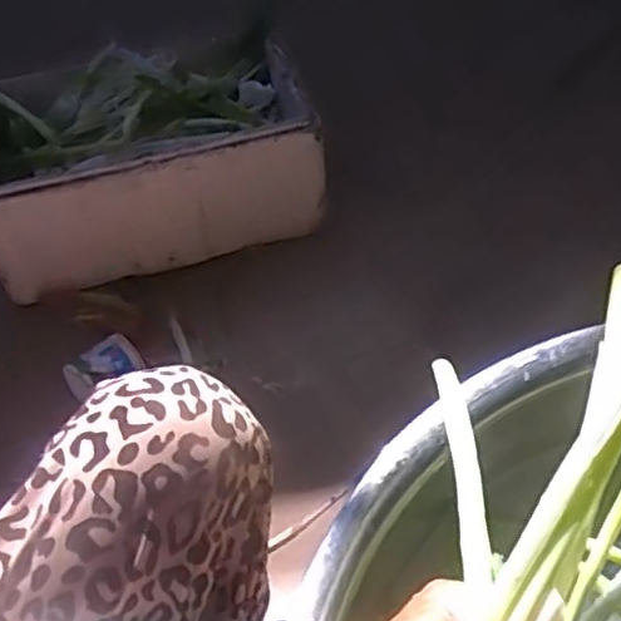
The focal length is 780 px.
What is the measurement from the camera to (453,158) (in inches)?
46.84

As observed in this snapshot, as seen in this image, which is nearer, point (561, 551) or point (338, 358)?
point (561, 551)

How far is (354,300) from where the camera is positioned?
1.249 metres

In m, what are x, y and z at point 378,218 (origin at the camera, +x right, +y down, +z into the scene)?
(0.104, -0.142, 1.208)

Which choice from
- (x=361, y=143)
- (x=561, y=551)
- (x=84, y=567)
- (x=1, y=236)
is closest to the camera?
(x=84, y=567)

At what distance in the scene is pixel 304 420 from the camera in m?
1.262

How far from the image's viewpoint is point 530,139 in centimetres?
117.1

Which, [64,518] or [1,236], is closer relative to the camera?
[64,518]

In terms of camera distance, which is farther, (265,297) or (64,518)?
(265,297)

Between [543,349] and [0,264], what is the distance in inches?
28.74

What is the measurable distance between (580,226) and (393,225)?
282 millimetres

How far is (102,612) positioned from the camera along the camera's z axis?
0.371 metres

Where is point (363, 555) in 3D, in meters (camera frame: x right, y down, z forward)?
(0.039, 0.182, 0.578)

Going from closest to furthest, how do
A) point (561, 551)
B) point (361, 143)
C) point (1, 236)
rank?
1. point (561, 551)
2. point (1, 236)
3. point (361, 143)

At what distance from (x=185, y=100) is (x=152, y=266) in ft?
0.842

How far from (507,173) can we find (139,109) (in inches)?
22.06

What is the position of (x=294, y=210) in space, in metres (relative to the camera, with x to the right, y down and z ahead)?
(-0.025, -0.151, 1.168)

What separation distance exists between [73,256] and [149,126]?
0.220 meters

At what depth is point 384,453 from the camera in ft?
1.992

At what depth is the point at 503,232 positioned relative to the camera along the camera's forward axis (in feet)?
4.018

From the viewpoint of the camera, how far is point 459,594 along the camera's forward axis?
1.421ft

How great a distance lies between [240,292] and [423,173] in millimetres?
333

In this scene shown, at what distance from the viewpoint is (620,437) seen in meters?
0.437
